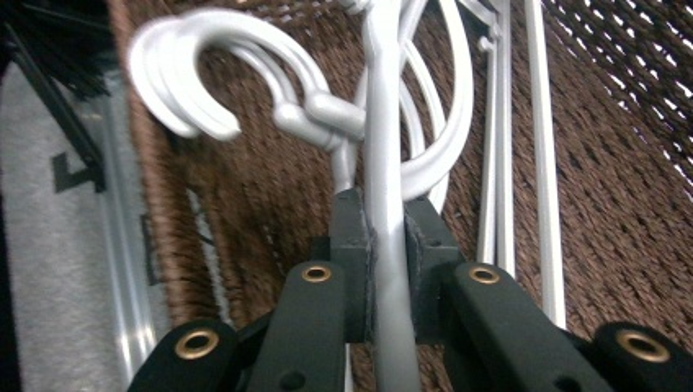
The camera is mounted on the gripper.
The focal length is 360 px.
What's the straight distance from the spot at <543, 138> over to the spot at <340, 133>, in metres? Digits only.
0.157
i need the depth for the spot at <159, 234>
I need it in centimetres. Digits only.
10.1
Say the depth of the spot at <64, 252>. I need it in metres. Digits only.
0.937
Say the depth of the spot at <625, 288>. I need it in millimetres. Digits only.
200
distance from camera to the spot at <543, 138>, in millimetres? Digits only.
228
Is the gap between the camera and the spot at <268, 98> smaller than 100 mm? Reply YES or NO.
NO
